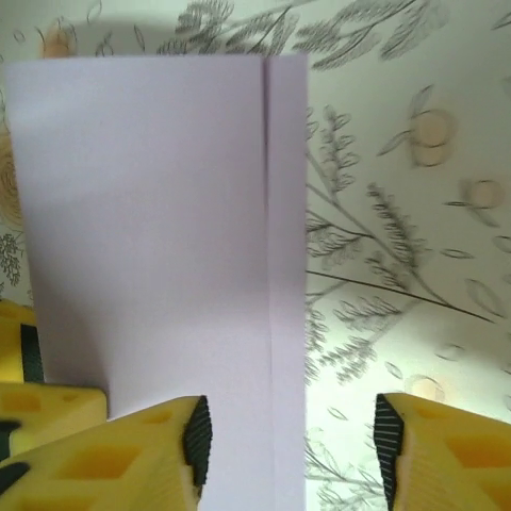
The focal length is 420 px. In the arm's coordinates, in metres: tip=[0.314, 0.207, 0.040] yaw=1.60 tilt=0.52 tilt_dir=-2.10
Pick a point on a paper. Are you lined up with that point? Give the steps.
Paper: pixel (142, 157)
Where the gripper would land: (341, 357)
Error right in the image ≈ -0.055 m
Error up in the image ≈ 0.060 m
Image right, in the arm's axes = (cos(yaw), sin(yaw)) = (cos(1.60), sin(1.60)) = (-0.029, 1.000)
Image up, in the arm's axes = (-sin(yaw), cos(yaw)) = (-1.000, -0.029)
Move = error right * image right + error up * image up = -0.055 * (-0.029, 1.000) + 0.060 * (-1.000, -0.029) = (-0.058, -0.057) m
New position = tip + move = (0.314, 0.207) + (-0.058, -0.057) = (0.256, 0.150) m
Length of the move = sqrt((-0.058)^2 + (-0.057)^2) = 0.081 m
Lined up (within 0.02 m)? 0.081 >= 0.02, so no
